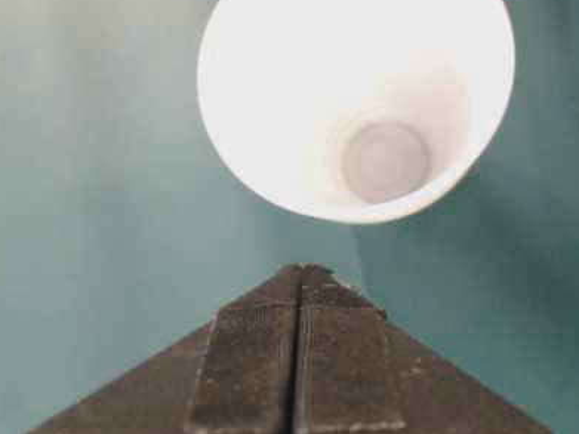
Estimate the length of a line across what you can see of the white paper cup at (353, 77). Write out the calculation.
Physical size ≈ 7.8 cm
Edge pixels: (199, 77), (513, 77)
Size in the image = 513 - 199 = 314 px
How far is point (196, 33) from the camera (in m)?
0.33
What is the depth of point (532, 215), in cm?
30.0
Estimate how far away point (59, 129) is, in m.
0.33
